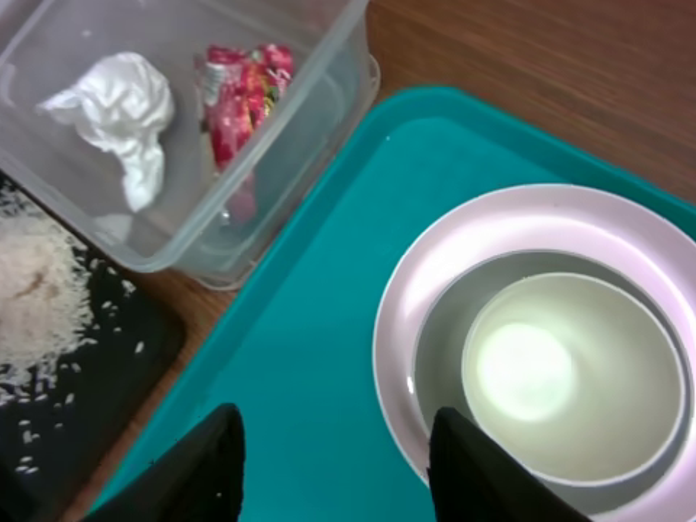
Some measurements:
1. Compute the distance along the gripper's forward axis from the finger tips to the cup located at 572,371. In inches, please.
About 5.3 inches.
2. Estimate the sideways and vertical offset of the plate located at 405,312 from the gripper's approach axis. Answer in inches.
Right 1.6 inches / down 2.8 inches.
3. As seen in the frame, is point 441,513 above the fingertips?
No.
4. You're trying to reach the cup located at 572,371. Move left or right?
Right.
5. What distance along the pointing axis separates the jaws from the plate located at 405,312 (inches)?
About 6.5 inches.
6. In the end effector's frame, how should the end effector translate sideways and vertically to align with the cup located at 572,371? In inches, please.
Right 5.0 inches / down 3.6 inches.
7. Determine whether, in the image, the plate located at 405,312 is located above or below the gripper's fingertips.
Above.
